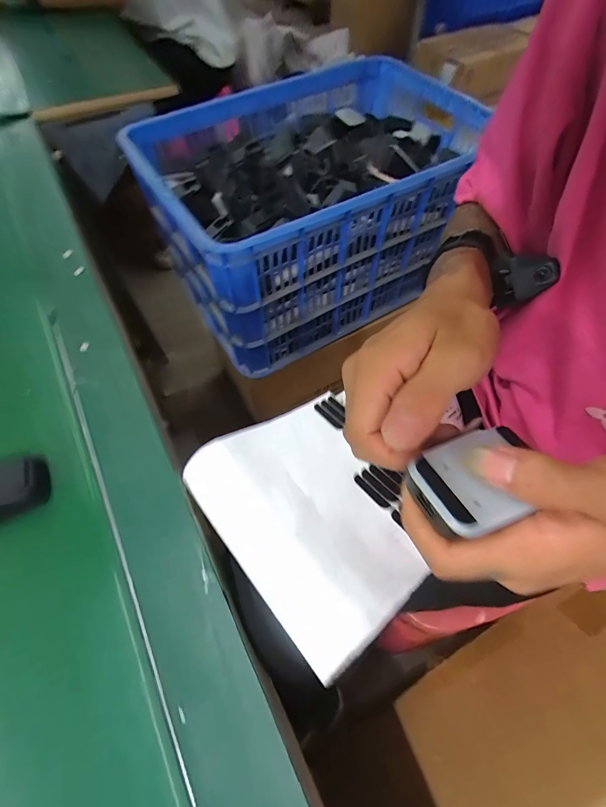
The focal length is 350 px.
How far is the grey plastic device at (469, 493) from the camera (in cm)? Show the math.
Endpoints: (414, 499), (527, 446)
Actual size ≈ 6.1 cm
Size in pixels = √((527 - 414)² + (499 - 446)²) = 125 px
Depth = focal length × actual size / size in pixels = 350 × 6.1 / 125 = 17.1 cm
